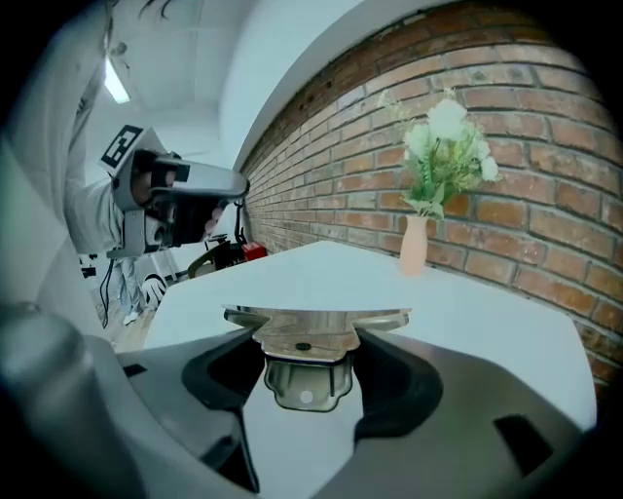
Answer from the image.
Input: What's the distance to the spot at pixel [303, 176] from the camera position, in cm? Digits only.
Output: 64.2
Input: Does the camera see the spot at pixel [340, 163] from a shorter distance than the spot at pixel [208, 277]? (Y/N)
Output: N
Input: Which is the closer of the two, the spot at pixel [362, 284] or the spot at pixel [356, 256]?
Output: spot at pixel [362, 284]
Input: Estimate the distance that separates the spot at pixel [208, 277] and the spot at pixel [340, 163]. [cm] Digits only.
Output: 55.1
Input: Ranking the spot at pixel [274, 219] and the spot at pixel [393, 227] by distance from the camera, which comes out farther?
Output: spot at pixel [274, 219]
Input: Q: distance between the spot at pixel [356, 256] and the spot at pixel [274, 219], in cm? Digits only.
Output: 80.0
